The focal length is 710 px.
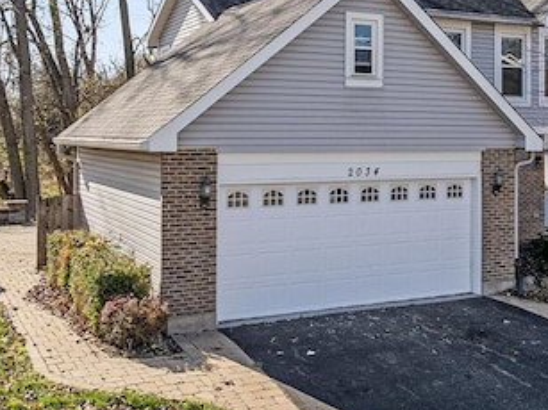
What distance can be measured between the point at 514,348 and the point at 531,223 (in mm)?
7312

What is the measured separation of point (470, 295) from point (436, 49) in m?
4.46

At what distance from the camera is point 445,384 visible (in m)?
8.49

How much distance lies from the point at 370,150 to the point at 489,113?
2475 mm

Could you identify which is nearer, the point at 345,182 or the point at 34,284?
the point at 345,182

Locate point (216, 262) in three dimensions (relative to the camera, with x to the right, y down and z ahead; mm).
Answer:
(-810, 842, 10899)

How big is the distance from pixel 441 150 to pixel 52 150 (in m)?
21.6

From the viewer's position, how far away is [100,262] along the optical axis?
1086cm

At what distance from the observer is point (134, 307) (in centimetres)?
979

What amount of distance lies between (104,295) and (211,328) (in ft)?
5.29

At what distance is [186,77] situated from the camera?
486 inches

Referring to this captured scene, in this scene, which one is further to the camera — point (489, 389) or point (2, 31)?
point (2, 31)

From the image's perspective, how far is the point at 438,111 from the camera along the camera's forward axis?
1188 centimetres

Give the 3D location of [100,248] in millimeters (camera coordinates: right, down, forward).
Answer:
(-2740, 674, 12133)

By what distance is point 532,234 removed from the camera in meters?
16.3

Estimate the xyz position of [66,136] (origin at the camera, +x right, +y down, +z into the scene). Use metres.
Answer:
(-4.22, -1.47, 15.47)

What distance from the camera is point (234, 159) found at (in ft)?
35.4

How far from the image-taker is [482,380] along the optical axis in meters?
8.58

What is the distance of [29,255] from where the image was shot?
18.1m

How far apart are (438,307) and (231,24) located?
7.00 meters

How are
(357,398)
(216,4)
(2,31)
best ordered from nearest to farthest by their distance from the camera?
1. (357,398)
2. (216,4)
3. (2,31)

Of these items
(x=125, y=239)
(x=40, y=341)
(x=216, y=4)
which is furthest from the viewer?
(x=216, y=4)

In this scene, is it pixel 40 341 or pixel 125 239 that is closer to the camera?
pixel 40 341
